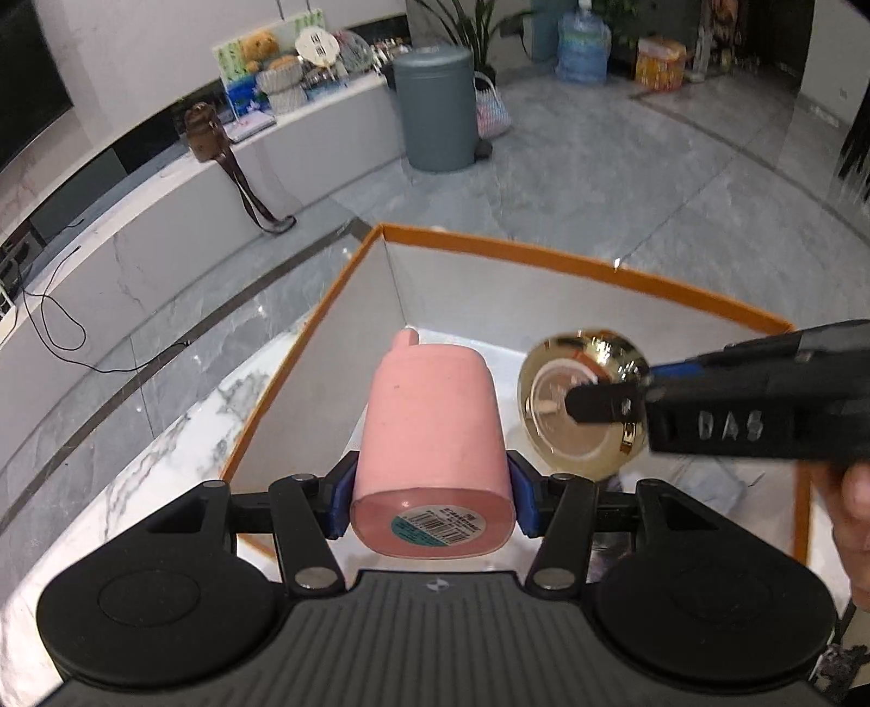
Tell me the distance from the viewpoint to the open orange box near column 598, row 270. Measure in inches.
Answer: About 9.0 inches
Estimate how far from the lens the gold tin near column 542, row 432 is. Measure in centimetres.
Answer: About 20.4 centimetres
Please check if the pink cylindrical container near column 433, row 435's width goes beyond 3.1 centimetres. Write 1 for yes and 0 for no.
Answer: 1
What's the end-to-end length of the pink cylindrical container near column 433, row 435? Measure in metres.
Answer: About 0.078 metres
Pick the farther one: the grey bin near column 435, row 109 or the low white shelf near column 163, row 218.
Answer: The grey bin
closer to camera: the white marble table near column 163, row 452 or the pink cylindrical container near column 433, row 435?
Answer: The pink cylindrical container
